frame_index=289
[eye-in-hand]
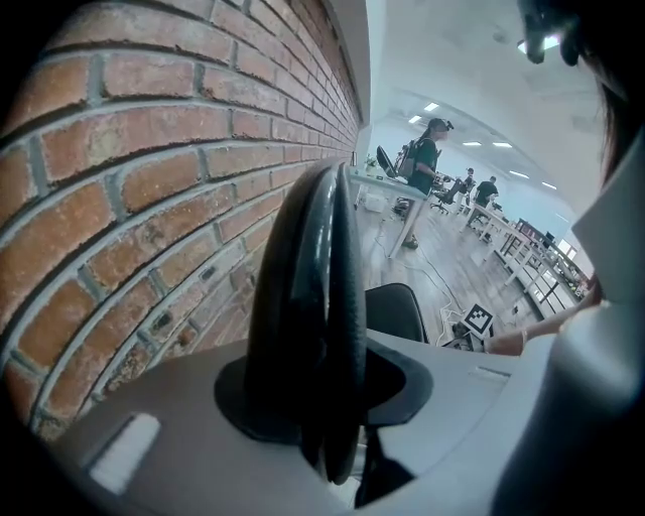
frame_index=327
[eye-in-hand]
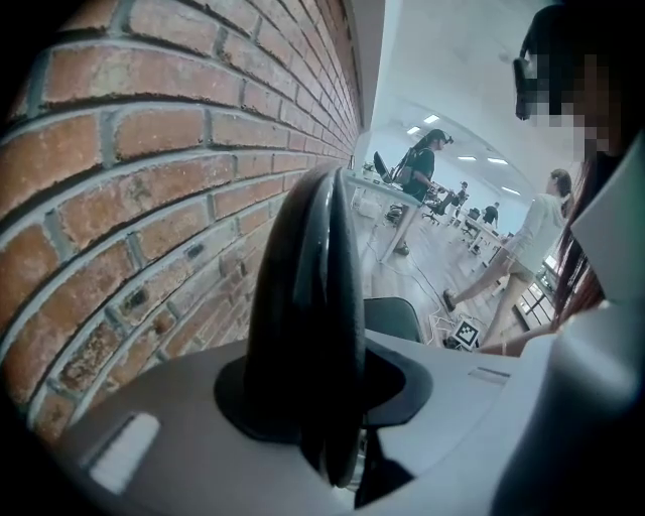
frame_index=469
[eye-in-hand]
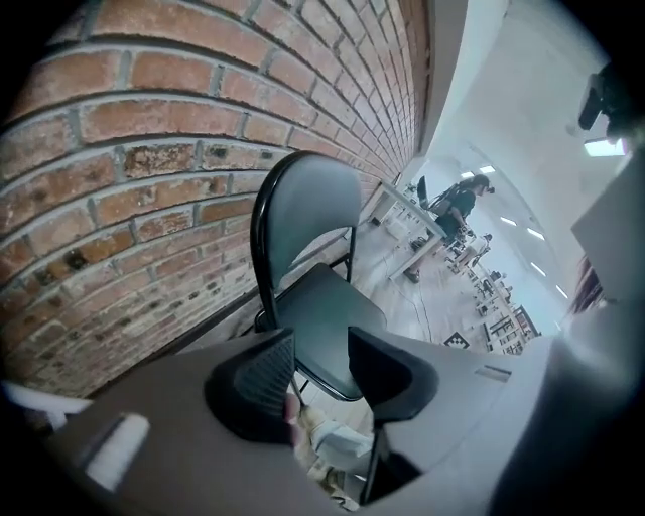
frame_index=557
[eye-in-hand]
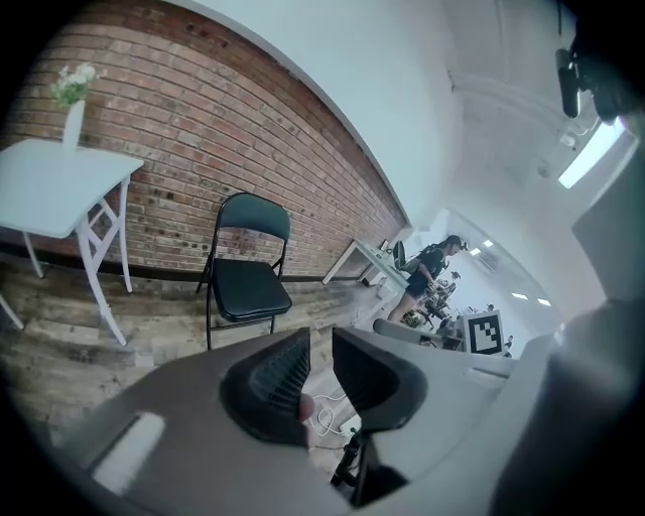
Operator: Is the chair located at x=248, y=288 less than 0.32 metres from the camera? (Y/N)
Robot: N
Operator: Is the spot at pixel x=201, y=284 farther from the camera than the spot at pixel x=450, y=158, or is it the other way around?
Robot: The spot at pixel x=450, y=158
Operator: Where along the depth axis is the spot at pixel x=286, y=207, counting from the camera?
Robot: Approximately 1.02 metres
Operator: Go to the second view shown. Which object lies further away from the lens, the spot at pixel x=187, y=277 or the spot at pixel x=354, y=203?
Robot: The spot at pixel x=354, y=203
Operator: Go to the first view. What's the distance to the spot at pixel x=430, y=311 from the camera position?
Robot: Approximately 1.16 metres
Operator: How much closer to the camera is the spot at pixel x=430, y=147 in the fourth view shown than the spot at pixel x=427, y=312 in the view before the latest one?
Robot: 0.42 metres
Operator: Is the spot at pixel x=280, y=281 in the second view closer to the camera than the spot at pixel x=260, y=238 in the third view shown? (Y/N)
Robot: Y
